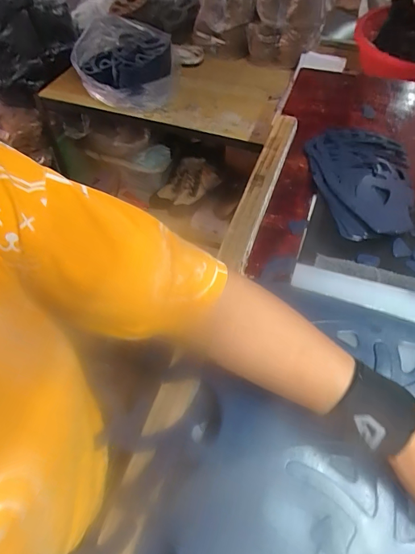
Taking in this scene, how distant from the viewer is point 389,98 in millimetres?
720

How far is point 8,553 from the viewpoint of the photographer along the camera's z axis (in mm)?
209

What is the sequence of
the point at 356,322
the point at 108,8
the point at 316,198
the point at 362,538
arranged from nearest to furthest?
the point at 362,538
the point at 356,322
the point at 316,198
the point at 108,8

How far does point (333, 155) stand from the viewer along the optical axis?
60.2 cm

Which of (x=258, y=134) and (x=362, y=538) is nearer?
(x=362, y=538)

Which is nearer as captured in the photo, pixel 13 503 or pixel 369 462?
pixel 13 503

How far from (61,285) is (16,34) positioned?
4.177 ft

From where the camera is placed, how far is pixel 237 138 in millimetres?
1026

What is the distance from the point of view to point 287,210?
0.55 metres

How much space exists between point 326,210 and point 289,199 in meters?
0.06

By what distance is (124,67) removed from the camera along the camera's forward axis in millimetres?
1035

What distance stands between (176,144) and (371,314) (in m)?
1.18

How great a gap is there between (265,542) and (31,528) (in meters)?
0.17

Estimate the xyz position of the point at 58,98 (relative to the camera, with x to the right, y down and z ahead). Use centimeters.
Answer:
(-47.2, -56.6, 119.8)

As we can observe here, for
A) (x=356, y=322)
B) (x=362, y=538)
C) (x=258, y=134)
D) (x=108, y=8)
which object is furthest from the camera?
(x=108, y=8)

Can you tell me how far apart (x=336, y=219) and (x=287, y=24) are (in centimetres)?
86.0

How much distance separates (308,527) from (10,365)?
0.813 feet

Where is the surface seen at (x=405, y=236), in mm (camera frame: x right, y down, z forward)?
(259, -53, 495)

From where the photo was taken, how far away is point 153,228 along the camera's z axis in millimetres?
281

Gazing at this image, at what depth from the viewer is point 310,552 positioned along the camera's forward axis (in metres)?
0.28

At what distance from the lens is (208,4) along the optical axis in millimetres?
1148

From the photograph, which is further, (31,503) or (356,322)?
(356,322)

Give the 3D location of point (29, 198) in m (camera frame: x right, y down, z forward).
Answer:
(-0.106, -0.047, 0.225)
